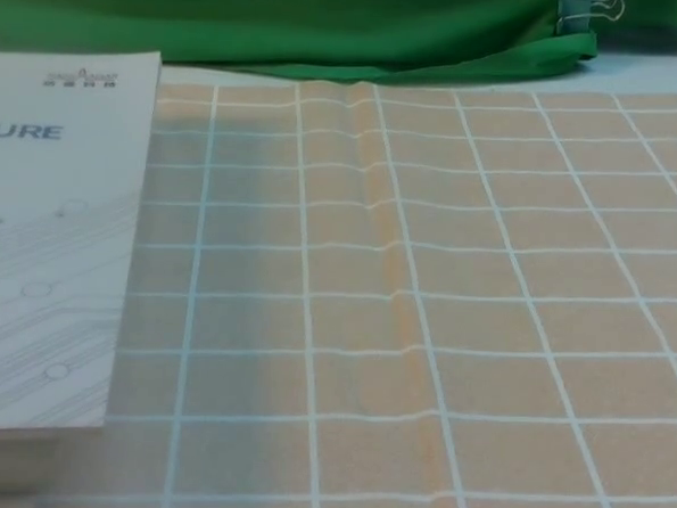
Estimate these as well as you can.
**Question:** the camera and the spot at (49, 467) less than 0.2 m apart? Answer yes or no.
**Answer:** No.

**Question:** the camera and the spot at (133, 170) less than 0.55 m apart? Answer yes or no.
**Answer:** Yes.

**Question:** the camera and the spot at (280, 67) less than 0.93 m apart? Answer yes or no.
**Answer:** Yes.

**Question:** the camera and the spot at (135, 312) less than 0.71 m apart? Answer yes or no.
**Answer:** Yes.

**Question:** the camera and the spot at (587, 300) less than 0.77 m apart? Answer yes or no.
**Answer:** Yes.

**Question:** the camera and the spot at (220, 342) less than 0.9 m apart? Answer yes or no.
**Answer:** Yes.

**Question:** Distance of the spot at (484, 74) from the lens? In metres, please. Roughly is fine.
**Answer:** 0.59 m.

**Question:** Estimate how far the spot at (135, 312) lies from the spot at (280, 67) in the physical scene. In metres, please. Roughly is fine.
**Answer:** 0.24 m.

